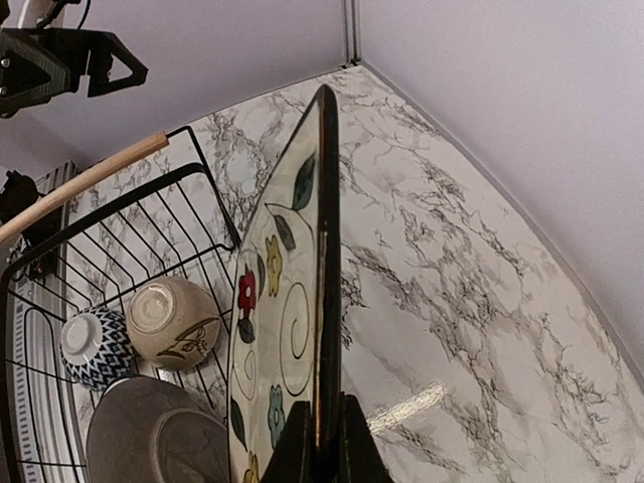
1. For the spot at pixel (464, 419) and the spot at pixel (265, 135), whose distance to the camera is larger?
spot at pixel (265, 135)
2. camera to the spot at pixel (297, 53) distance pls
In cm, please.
73.3
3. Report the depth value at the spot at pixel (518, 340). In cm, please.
36.3
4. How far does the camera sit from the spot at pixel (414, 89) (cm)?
63.2
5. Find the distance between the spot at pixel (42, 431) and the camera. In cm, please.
33.8
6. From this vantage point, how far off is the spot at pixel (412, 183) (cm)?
51.4
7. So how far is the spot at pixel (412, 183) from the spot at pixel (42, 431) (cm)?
67.3
